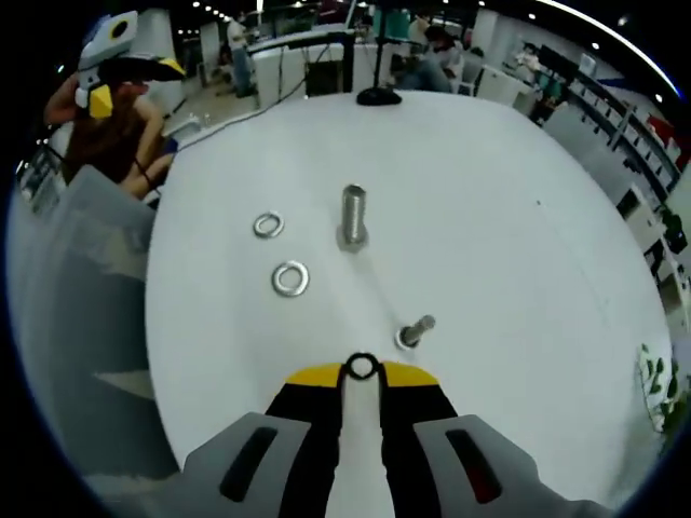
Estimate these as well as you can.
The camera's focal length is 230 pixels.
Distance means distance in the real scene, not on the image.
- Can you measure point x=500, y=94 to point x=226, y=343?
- about 3.180 m
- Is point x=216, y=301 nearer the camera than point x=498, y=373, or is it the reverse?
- point x=498, y=373
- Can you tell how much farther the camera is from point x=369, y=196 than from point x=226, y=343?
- about 0.093 m
